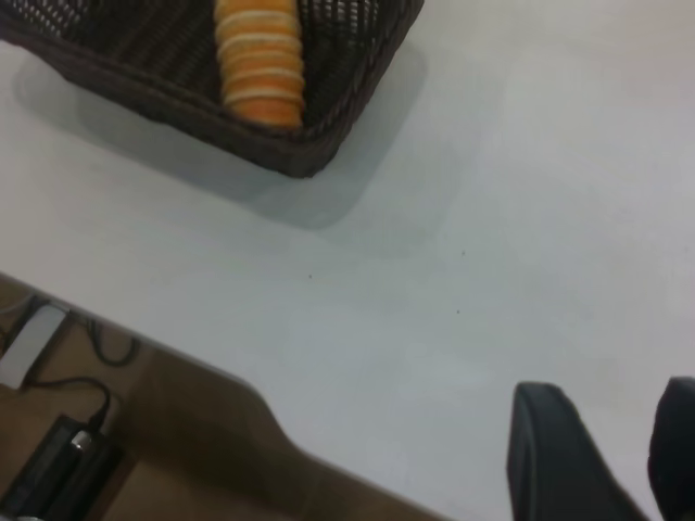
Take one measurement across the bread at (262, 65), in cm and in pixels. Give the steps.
Physical size ≈ 6.1 cm
Opposite edges: (219, 65), (303, 65)
Size in pixels = 303 - 219 = 84 px
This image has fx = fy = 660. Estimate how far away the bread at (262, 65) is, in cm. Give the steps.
Distance from the camera = focal length * physical size / size in pixels = 660 * 6.1 / 84 = 47.9 cm
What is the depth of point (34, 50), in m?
0.44
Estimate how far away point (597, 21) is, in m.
0.56
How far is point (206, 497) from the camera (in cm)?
124.7
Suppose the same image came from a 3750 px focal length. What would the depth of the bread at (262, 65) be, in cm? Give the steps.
Distance from the camera = focal length * physical size / size in pixels = 3750 * 6.1 / 84 = 272.3 cm
